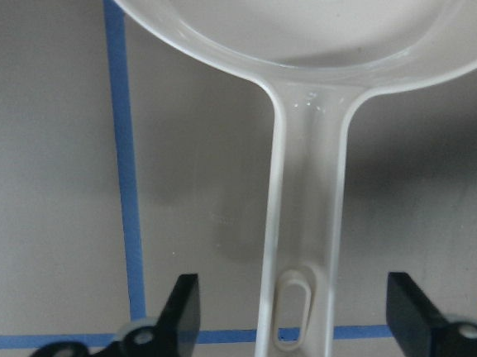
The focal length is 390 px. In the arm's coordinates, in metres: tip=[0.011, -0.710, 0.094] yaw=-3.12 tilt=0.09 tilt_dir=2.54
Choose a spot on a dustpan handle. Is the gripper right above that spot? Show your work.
Dustpan handle: pixel (304, 242)
Going straight down, the gripper lands at: (283, 244)
Gap right in the image ≈ 0.011 m
Gap up in the image ≈ 0.000 m
Image right, in the arm's axes = (cos(yaw), sin(yaw)) = (cos(-3.12), sin(-3.12)) = (-1.000, -0.022)
Image up, in the arm's axes = (-sin(yaw), cos(yaw)) = (0.022, -1.000)
Move = gap right × image right + gap up × image up = 0.011 × (-1.000, -0.022) + 0.000 × (0.022, -1.000) = (-0.011, 0.000) m
Goal = tip + move = (0.011, -0.710) + (-0.011, 0.000) = (0.000, -0.710) m
Distance to move = √((-0.011)² + 0.000²) = 0.011 m
Lined up (within 0.02 m)? 0.011 < 0.02, so yes
